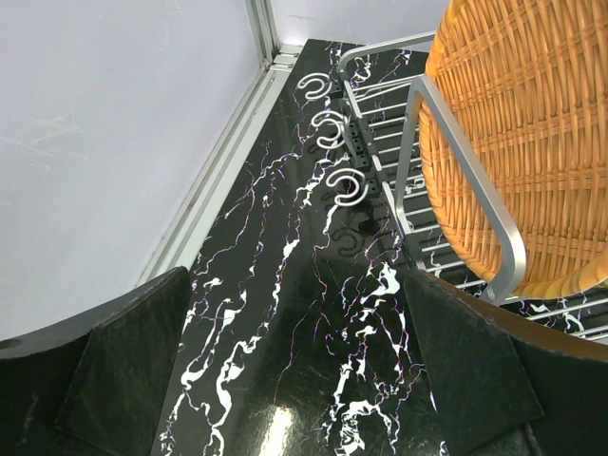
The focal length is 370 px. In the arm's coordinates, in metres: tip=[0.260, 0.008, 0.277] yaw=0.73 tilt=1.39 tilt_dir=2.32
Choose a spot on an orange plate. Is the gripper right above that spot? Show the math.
Orange plate: pixel (522, 123)
Going straight down, the gripper lands at: (332, 379)
Offset right in the image: about 0.113 m
Offset up in the image: about 0.088 m
Image right, in the arm's axes = (cos(yaw), sin(yaw)) = (cos(0.73), sin(0.73)) = (0.745, 0.667)
Image up, in the arm's axes = (-sin(yaw), cos(yaw)) = (-0.667, 0.745)
Move = offset right * image right + offset up * image up = 0.113 * (0.745, 0.667) + 0.088 * (-0.667, 0.745) = (0.025, 0.141) m
New position = tip + move = (0.260, 0.008) + (0.025, 0.141) = (0.285, 0.149) m
Distance to move = sqrt(0.025^2 + 0.141^2) = 0.143 m
Lined up (within 0.02 m)? 0.143 >= 0.02, so no
